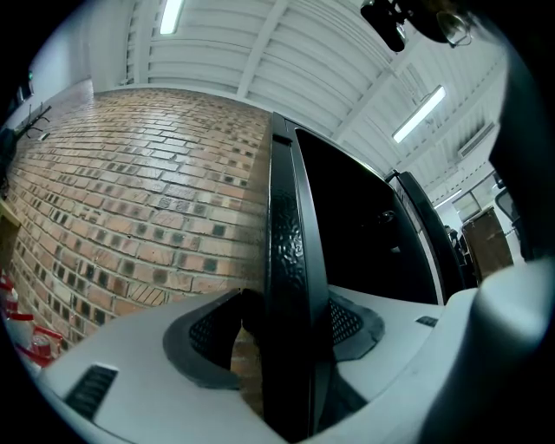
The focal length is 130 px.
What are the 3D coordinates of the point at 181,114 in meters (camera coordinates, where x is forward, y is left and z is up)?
(0.623, 0.658, 0.718)

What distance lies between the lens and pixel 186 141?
0.53m

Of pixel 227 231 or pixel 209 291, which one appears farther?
pixel 227 231

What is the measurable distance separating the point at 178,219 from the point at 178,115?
2.675 feet

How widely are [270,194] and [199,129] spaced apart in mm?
866

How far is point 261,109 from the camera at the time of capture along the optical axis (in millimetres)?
1130

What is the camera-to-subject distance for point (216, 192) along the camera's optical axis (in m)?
0.48

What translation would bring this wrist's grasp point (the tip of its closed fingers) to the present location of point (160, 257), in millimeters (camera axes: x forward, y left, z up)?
(188, 349, -54)

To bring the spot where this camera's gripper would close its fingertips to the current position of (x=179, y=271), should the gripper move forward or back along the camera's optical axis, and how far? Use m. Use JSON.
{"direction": "forward", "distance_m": 0.196}

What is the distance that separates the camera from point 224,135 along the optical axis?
66.7cm

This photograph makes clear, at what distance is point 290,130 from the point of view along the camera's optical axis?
150 mm

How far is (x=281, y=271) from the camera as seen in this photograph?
7.2 cm

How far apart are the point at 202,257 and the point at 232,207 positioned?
21.0 centimetres

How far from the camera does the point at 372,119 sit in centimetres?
144.9

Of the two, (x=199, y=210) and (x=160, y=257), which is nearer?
(x=160, y=257)

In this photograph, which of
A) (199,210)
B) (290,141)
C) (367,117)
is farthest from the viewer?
(367,117)

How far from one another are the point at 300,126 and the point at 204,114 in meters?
0.98

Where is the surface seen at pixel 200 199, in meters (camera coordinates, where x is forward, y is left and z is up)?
(0.436, 0.284, 0.077)

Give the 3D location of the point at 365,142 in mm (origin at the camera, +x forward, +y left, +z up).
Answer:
(1802, -1486, 1326)

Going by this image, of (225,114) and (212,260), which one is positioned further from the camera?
(225,114)

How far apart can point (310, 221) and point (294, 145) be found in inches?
3.63

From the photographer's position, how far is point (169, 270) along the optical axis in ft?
0.97

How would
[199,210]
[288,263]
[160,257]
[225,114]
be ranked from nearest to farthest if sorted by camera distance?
[288,263] < [160,257] < [199,210] < [225,114]

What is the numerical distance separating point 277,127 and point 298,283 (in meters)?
0.17

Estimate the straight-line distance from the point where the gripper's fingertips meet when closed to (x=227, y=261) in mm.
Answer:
324

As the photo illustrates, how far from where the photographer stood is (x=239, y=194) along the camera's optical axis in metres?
0.52

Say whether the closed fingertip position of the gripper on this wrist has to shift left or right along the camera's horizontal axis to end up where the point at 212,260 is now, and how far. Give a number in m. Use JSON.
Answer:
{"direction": "left", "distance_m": 0.205}
